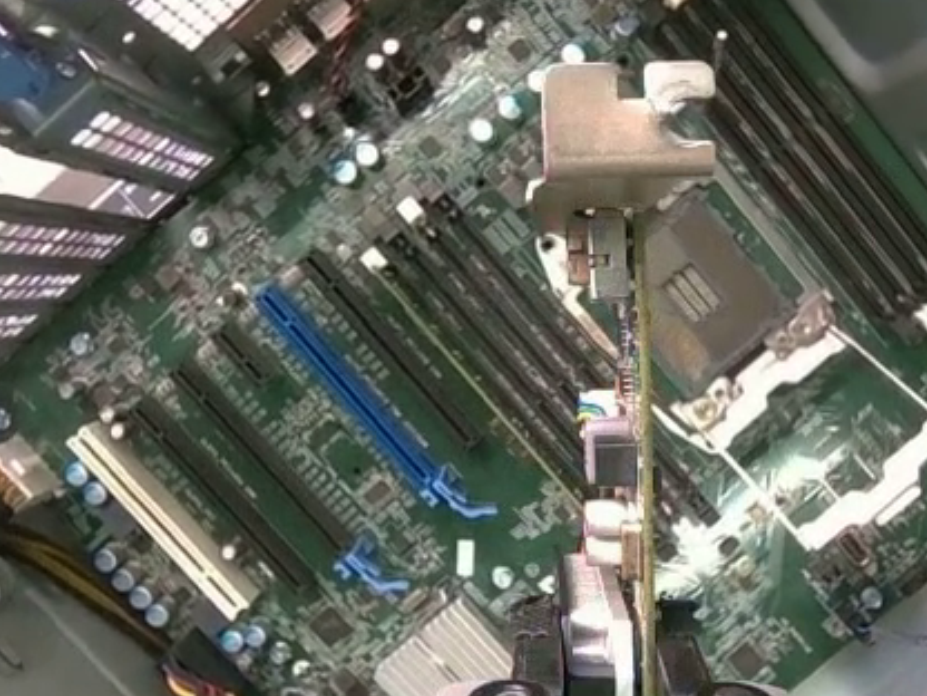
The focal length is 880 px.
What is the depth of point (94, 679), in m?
0.292
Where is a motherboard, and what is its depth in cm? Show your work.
Location: (310, 413)
Edge pixels: (215, 637), (855, 96)
Size in pixels = √((855 − 215)² + (637 − 96)²) = 838 px
Real size ≈ 30.7 cm
Depth = focal length × real size / size in pixels = 880 × 30.7 / 838 = 32.2 cm
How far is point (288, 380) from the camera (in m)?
0.318
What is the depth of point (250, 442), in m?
0.316
